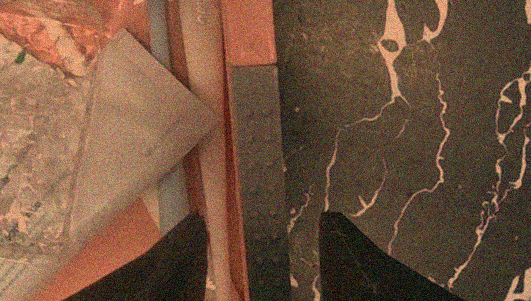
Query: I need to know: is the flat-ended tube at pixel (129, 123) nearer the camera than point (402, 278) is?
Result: no
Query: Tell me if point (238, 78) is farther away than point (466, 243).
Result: no
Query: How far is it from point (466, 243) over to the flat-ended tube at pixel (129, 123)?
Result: Just about 149 millimetres.
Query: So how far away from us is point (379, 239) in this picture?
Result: 226 millimetres.
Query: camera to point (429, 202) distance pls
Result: Maybe 223 millimetres.
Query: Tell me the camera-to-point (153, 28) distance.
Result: Its depth is about 191 millimetres.
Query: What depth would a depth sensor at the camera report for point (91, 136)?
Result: Point (91, 136) sits about 193 millimetres away.
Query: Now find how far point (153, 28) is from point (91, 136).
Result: My estimate is 45 millimetres.
